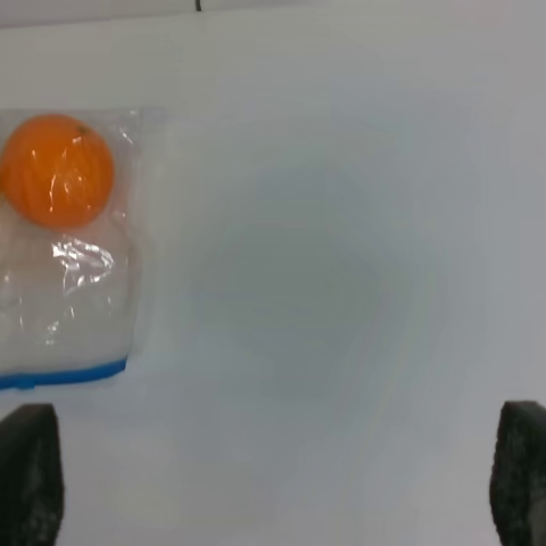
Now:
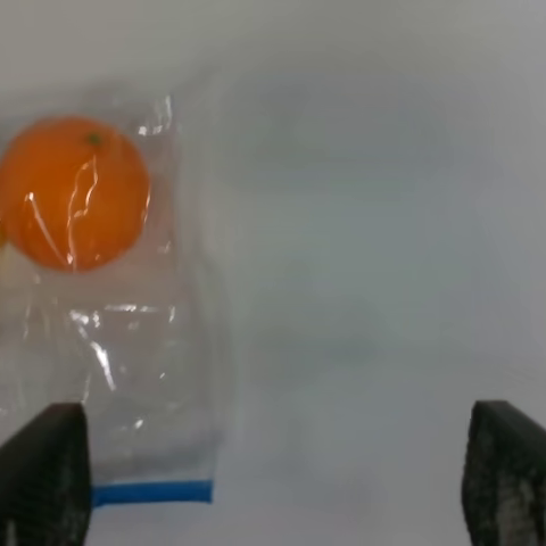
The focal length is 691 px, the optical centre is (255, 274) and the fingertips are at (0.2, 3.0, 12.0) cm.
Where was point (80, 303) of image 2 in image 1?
[45, 254]
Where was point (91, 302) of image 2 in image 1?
[55, 252]
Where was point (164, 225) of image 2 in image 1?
[121, 204]
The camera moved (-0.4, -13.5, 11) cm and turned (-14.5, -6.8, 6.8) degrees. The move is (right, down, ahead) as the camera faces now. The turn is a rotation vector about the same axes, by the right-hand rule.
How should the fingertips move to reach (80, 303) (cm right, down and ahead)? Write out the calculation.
In image 1: (45, 254)
Lens distortion: small
With the camera's turn undone = (45, 254) rotated by (14.5, 6.8, -6.8) degrees = (115, 98)
Shift in y = 98 - 303 = -205 px
Pixels from centre = 98 - 274 = -176 px
Depth = (focal length * move down - pixels from centre * move ahead) / shift = (691 * (-13.5) - (-176) * 11) / (-205) = (-9328.5 - (-1936)) / (-205) = -7392.5 / (-205) = 36.1 cm
Right of the camera = (x - centre x) * depth / focal length = (80 - 255) * 36.1 / 691 = -9.1 cm
Down from the camera = (y - centre y) * depth / focal length = (303 - 274) * 36.1 / 691 = 1.5 cm
Offset = (right, down, depth) - fingertips = (-9.1, 1.5, 36.1) - (0.2, 3.0, 12.0) = (-9.3, -1.5, 24.1) cm
Between the fingers? no
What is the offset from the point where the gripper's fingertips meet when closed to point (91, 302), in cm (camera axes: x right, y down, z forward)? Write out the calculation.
In image 1: (55, 252)
Lens distortion: small
With the camera's turn undone = (55, 252) rotated by (14.5, 6.8, -6.8) degrees = (124, 95)
Shift in y = 95 - 302 = -207 px
Pixels from centre = 95 - 274 = -179 px
Depth = (focal length * move down - pixels from centre * move ahead) / shift = (691 * (-13.5) - (-179) * 11) / (-207) = (-9328.5 - (-1969)) / (-207) = -7359.5 / (-207) = 35.6 cm
Right of the camera = (x - centre x) * depth / focal length = (91 - 255) * 35.6 / 691 = -8.4 cm
Down from the camera = (y - centre y) * depth / focal length = (302 - 274) * 35.6 / 691 = 1.4 cm
Offset = (right, down, depth) - fingertips = (-8.4, 1.4, 35.6) - (0.2, 3.0, 12.0) = (-8.6, -1.6, 23.6) cm
Between the fingers? no
